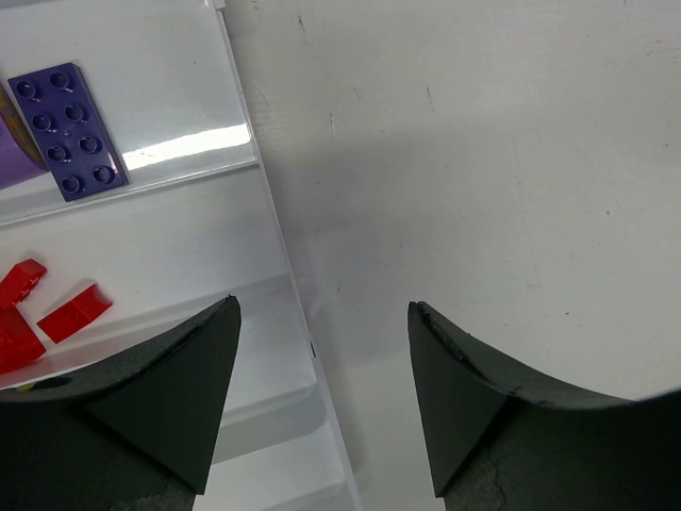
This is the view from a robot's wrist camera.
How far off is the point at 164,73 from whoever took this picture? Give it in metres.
Roughly 0.222 metres from the viewpoint.

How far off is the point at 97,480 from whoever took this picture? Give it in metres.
Roughly 0.067 metres from the viewpoint.

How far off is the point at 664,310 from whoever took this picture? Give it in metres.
Roughly 0.331 metres from the viewpoint.

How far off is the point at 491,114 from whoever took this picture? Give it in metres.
Roughly 0.267 metres from the viewpoint.

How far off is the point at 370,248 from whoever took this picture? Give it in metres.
Roughly 0.270 metres from the viewpoint.

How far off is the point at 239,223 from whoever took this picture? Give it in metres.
Roughly 0.247 metres from the viewpoint.

